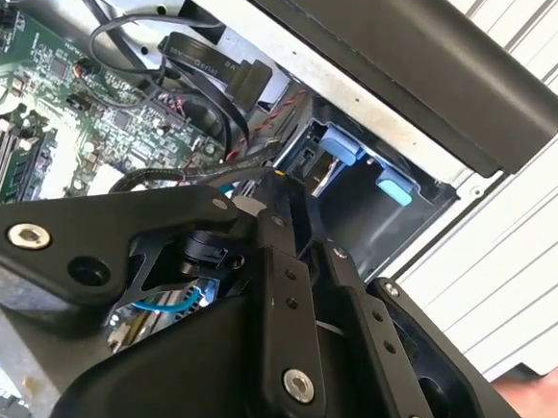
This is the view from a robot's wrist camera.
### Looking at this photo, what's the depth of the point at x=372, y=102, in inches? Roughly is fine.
6 inches

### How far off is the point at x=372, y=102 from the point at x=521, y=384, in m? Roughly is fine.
0.64 metres

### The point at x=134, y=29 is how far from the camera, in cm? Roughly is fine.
28 centimetres

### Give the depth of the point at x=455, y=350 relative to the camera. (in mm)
103 millimetres

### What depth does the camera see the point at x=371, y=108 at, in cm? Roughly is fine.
14 centimetres

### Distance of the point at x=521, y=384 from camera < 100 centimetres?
yes

